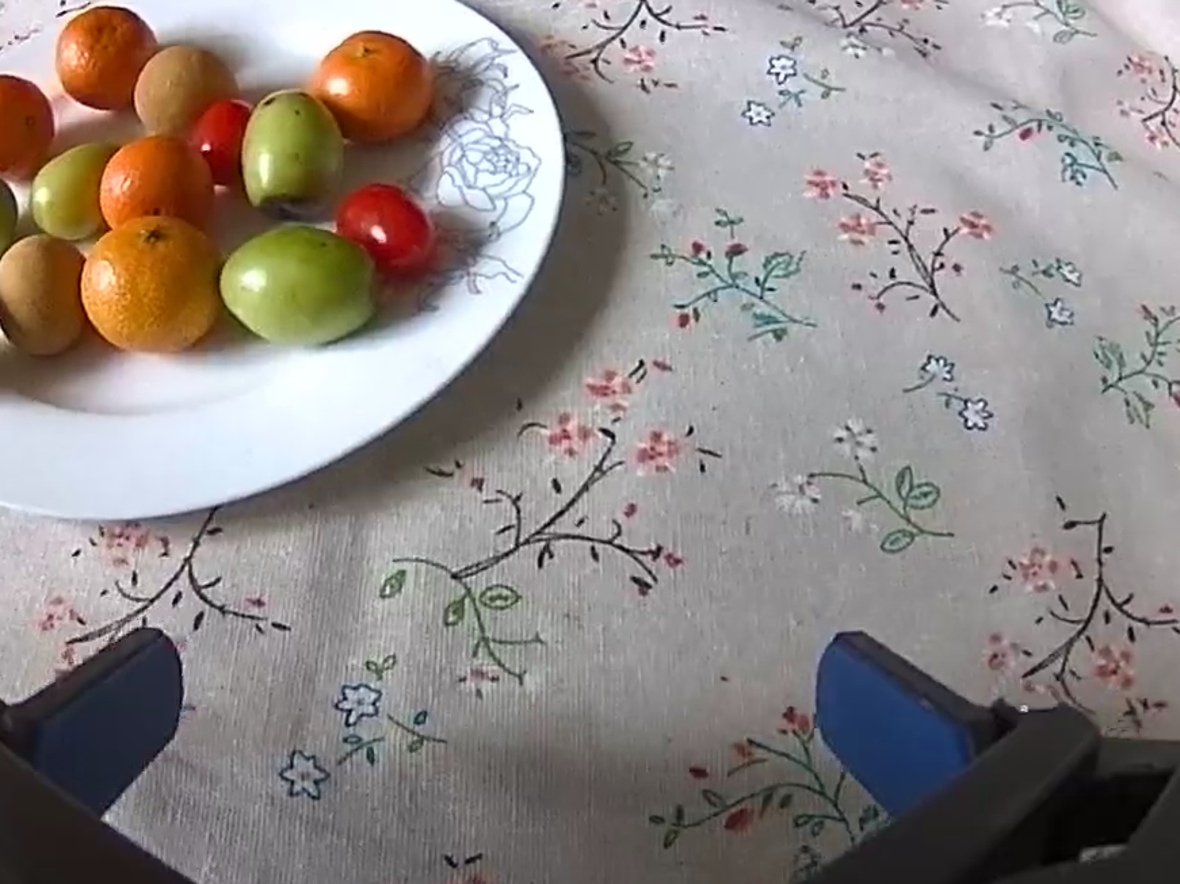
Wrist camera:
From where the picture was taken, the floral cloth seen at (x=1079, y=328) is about 24.3 centimetres away.
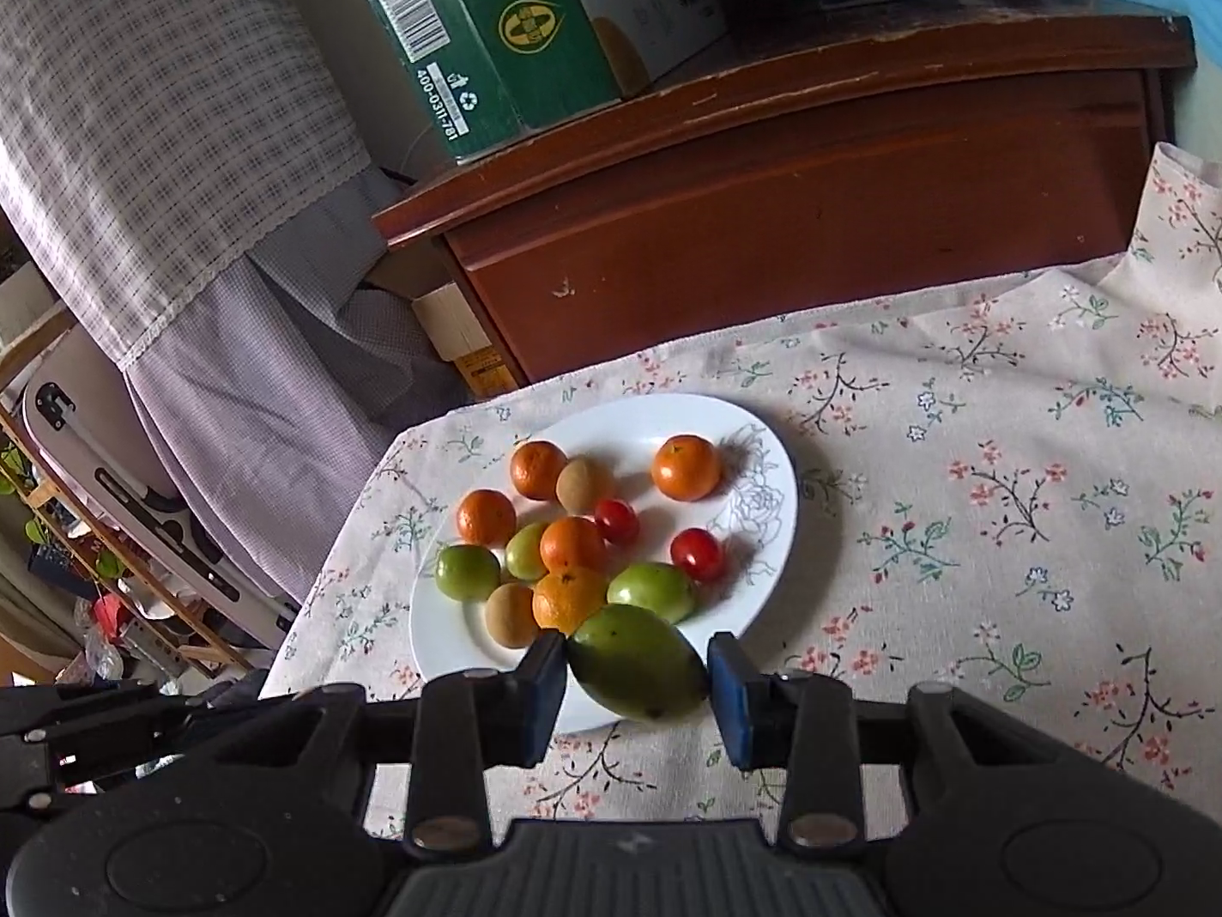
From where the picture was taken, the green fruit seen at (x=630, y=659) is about 13.7 centimetres away.
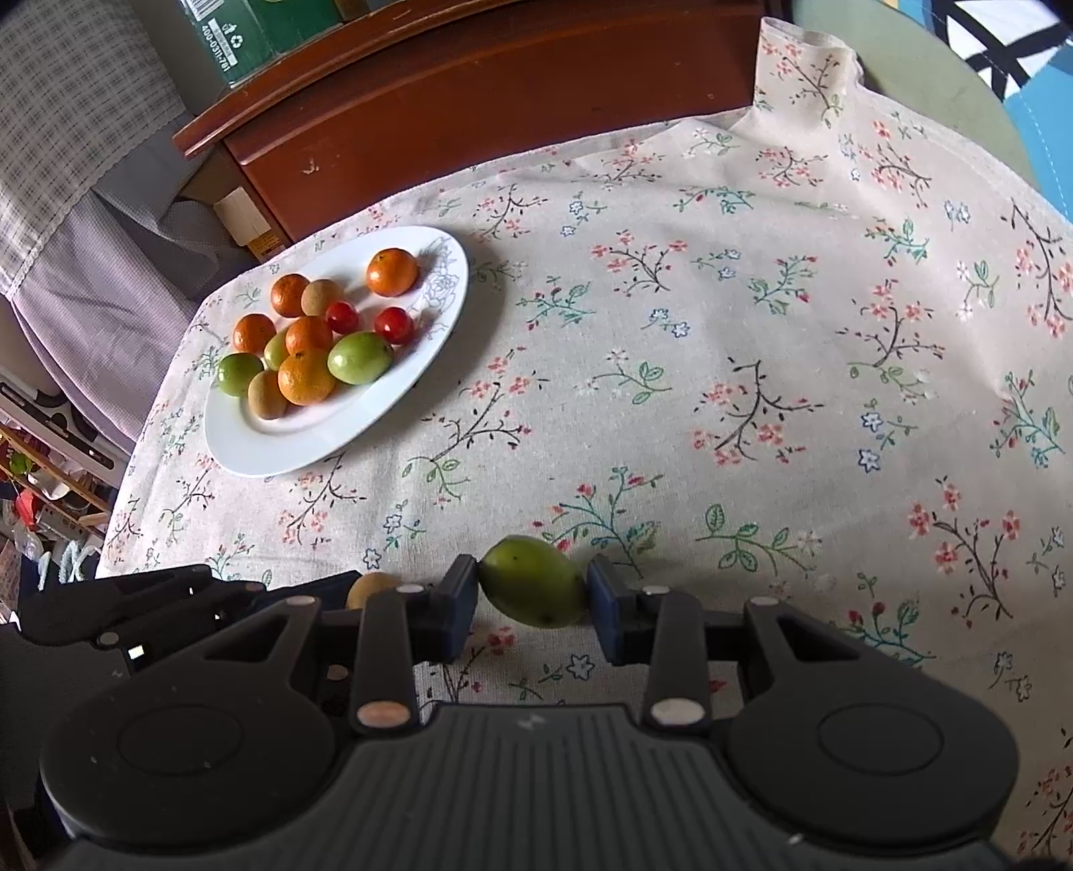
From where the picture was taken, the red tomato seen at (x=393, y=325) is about 25.5 centimetres away.
